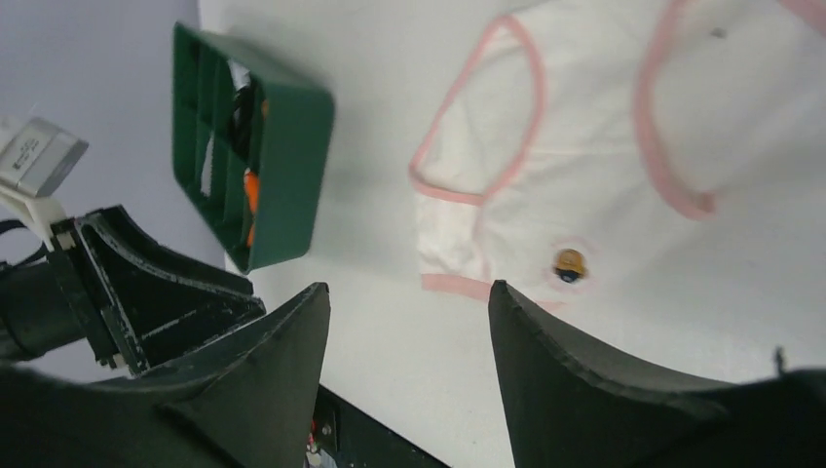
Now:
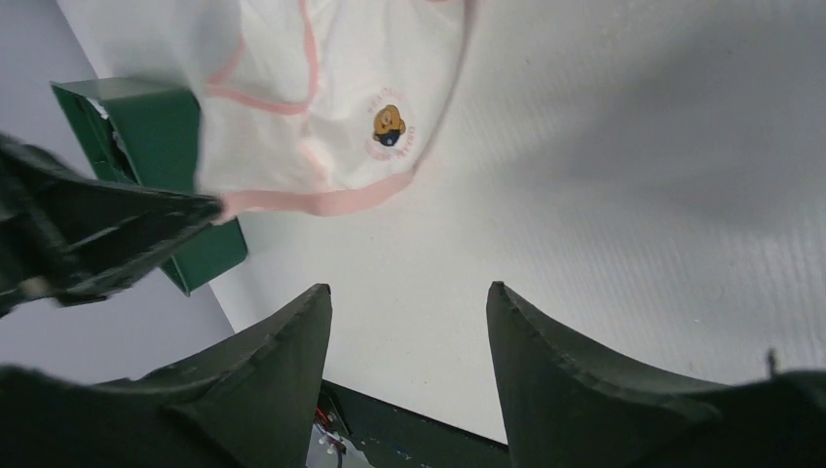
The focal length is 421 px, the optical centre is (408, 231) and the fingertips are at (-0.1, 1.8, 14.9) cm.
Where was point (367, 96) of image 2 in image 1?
[554, 232]
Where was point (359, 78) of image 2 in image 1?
[553, 216]
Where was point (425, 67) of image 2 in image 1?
[636, 244]
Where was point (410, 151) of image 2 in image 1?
[585, 293]
